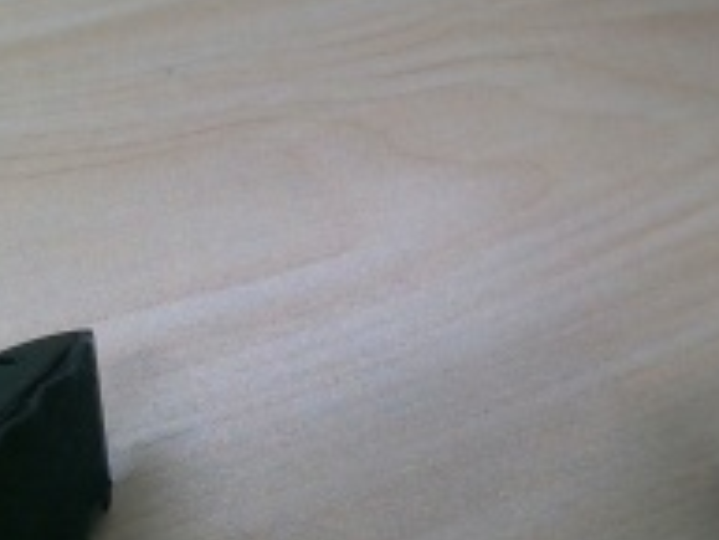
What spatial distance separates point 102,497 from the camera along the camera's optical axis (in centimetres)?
9.8

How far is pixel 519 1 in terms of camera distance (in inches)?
5.94

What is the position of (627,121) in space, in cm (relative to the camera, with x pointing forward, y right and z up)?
(13.5, 4.4, 2.4)

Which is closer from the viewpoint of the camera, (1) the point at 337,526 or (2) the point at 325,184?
(1) the point at 337,526

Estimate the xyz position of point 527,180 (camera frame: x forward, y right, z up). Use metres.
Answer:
(0.129, 0.026, 0.014)

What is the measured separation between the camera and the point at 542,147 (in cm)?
13.2

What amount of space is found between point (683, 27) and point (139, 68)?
9.6cm

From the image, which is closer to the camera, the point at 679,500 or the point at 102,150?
the point at 679,500

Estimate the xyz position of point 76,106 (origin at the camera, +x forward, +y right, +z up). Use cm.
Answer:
(13.8, -4.7, 2.7)

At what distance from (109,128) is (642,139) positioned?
8.7 centimetres

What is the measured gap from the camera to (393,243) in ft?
0.401

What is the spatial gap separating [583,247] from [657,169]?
20 mm

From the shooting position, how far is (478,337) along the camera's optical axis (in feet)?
0.372

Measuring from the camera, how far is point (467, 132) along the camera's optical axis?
13.4 centimetres

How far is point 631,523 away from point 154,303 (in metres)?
0.071

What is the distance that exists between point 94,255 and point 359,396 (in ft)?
0.150

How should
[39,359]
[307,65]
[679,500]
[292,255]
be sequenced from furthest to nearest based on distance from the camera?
1. [307,65]
2. [292,255]
3. [679,500]
4. [39,359]

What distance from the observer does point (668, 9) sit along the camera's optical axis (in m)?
0.150

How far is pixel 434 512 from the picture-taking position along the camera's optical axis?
0.100 metres

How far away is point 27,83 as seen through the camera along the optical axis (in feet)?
0.461

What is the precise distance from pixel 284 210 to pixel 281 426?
0.117ft

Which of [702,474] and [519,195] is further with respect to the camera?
[519,195]

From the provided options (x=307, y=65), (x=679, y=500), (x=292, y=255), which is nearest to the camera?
(x=679, y=500)
